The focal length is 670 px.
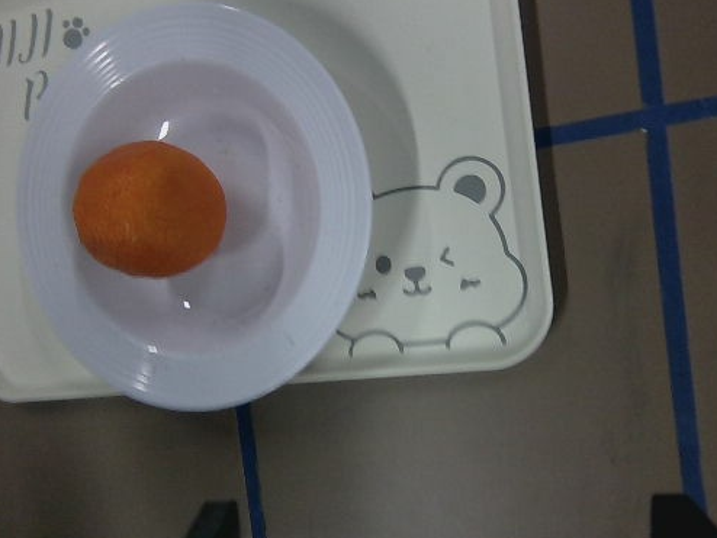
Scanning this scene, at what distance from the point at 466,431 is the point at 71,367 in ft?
0.84

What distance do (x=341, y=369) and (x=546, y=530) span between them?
13.8cm

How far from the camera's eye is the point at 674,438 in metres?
0.32

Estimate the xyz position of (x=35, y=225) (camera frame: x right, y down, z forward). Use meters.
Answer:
(-0.191, -0.026, 0.409)

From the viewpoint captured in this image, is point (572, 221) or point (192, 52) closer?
point (572, 221)

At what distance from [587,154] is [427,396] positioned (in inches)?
5.99

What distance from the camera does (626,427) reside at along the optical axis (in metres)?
0.33

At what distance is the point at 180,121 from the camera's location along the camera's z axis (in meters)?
0.40

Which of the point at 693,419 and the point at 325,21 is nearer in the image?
the point at 693,419

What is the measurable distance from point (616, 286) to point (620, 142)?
0.07 m

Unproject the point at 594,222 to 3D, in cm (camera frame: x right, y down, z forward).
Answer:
(11.7, -2.3, 32.7)

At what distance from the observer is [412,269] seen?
359mm

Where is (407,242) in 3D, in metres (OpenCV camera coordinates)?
(0.026, -0.014, 0.359)

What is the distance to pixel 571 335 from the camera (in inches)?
13.21

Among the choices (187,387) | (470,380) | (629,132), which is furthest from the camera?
(187,387)

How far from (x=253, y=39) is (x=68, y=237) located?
0.532ft

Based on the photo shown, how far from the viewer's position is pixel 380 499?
14.88 inches

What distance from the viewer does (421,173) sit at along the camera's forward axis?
0.35 metres

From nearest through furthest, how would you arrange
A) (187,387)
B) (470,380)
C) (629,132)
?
(629,132) < (470,380) < (187,387)

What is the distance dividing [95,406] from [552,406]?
11.28 inches

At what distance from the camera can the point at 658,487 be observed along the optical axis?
0.33 metres

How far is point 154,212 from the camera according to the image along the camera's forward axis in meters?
0.34

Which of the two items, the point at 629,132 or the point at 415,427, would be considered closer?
the point at 629,132
